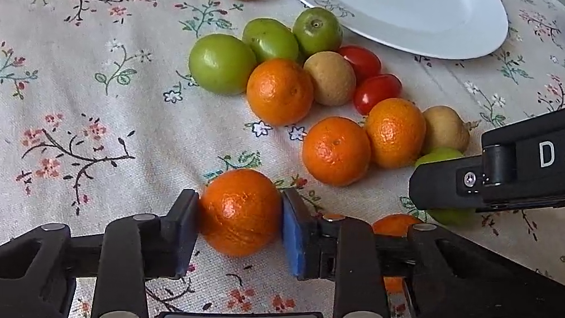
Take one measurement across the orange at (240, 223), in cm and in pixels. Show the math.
Real size ≈ 3.1 cm
Endpoints: (239, 169), (241, 257)
Size in the image = √((241 - 239)² + (257 - 169)²) = 88 px
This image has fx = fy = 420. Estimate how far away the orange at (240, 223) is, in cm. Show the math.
Depth = focal length · real size / size in the image = 420 · 3.1 / 88 = 14.8 cm
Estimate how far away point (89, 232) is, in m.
0.157
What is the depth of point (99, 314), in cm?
6.2
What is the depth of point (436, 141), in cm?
18.4
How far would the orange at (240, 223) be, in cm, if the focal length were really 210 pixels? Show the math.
Depth = focal length · real size / size in the image = 210 · 3.1 / 88 = 7.4 cm
